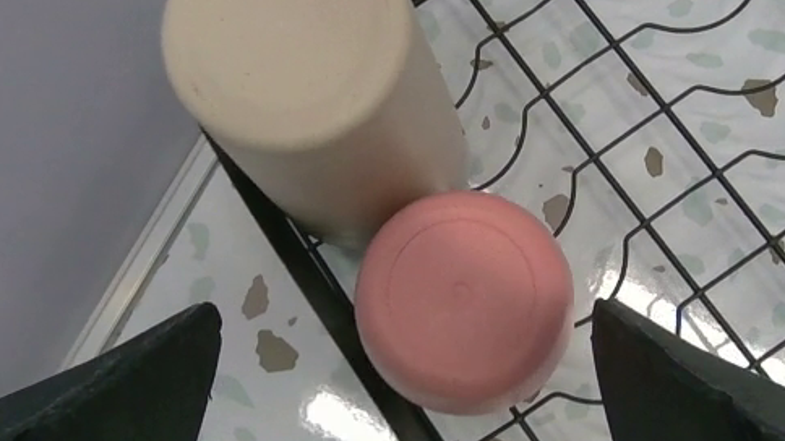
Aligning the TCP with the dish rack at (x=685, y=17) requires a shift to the right.
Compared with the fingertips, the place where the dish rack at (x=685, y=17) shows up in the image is higher.
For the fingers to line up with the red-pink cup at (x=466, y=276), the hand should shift 0.6 inches to the right.
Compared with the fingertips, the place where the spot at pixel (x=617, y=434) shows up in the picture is lower.
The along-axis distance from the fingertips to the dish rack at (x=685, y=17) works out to 7.2 inches.
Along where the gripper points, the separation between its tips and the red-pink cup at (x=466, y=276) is 0.5 inches.
